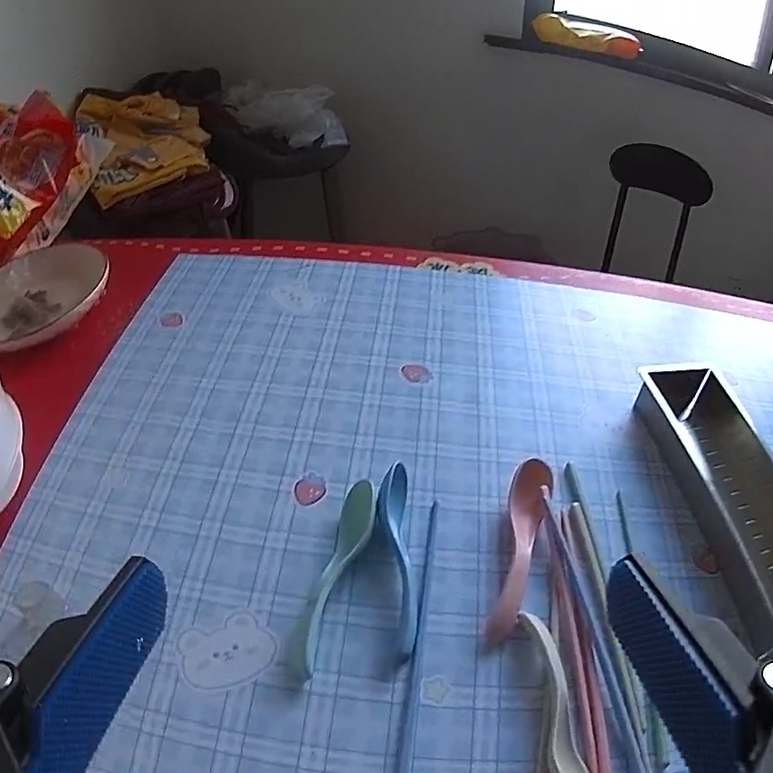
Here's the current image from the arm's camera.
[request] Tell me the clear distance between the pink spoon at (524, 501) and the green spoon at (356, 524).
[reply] 9 cm
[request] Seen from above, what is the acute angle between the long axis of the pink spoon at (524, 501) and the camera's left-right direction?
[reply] 69 deg
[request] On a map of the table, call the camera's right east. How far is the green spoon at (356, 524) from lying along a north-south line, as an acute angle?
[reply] 14 deg
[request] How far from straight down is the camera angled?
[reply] 46 deg
